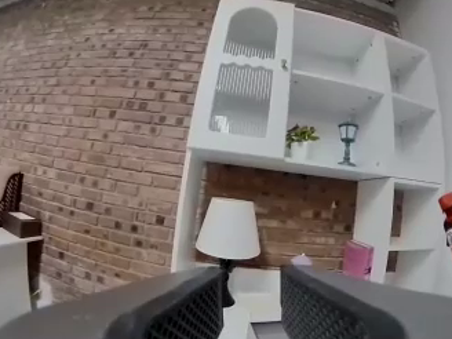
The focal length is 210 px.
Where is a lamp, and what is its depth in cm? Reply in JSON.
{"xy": [229, 232], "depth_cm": 60.3}
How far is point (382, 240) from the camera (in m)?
0.64
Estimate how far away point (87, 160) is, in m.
0.89
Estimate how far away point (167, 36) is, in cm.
102.1
